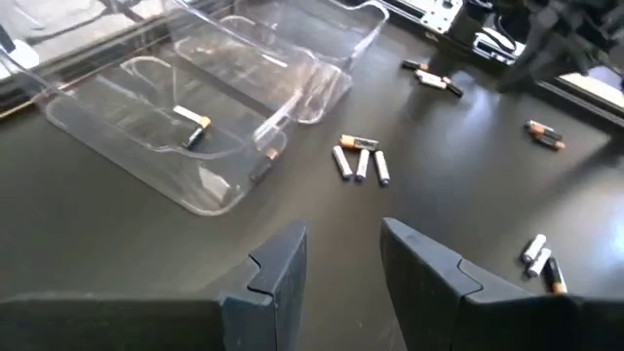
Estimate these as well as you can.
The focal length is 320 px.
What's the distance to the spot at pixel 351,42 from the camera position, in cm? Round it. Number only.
54
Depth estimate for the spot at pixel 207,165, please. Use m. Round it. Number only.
0.33
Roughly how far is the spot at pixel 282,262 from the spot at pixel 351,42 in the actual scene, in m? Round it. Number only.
0.54
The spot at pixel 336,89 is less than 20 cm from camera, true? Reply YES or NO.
NO
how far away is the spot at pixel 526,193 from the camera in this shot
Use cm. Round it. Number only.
42
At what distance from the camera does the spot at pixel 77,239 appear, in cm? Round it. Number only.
26
